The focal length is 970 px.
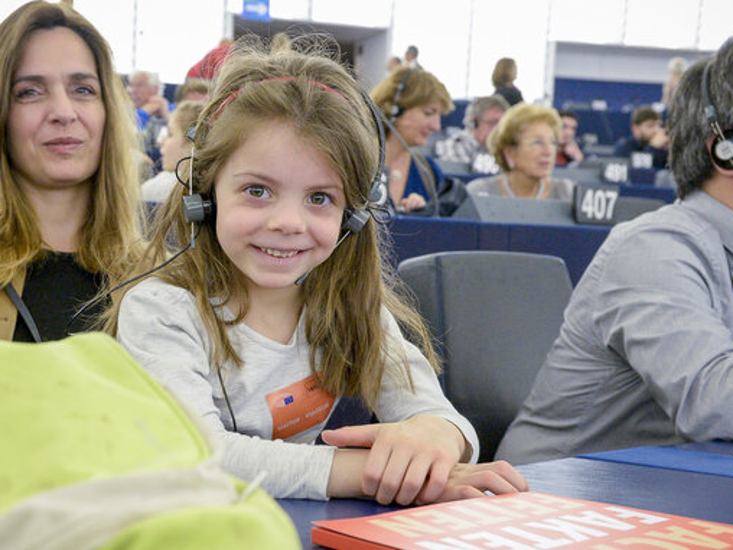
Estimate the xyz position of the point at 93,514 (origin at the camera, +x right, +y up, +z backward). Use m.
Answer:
(-0.11, -0.10, -0.39)

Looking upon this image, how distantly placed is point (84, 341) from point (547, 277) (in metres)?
1.70

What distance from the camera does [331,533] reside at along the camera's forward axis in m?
0.78

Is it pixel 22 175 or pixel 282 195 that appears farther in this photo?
pixel 22 175

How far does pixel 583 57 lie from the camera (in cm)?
1689

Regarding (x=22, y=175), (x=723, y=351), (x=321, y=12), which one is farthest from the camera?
(x=321, y=12)

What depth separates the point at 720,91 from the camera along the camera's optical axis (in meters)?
1.92

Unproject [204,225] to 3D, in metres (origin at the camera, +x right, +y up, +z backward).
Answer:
(-0.23, 0.07, -1.39)

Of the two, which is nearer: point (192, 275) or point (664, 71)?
point (192, 275)

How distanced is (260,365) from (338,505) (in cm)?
39

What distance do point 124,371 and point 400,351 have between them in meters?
0.93

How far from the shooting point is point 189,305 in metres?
1.29

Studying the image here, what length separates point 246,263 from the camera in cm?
131

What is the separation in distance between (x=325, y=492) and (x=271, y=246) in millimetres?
402

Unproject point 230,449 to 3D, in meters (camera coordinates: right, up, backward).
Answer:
(-0.15, -0.20, -1.09)

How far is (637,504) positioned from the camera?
963 millimetres

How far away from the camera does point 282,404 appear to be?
1.33 meters

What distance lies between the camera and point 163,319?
1242mm

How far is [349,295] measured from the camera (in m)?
1.42

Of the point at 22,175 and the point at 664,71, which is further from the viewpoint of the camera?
the point at 664,71

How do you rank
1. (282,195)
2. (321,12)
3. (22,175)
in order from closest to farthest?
(282,195)
(22,175)
(321,12)

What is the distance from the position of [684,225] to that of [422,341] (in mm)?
530

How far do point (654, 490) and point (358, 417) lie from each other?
0.93 m
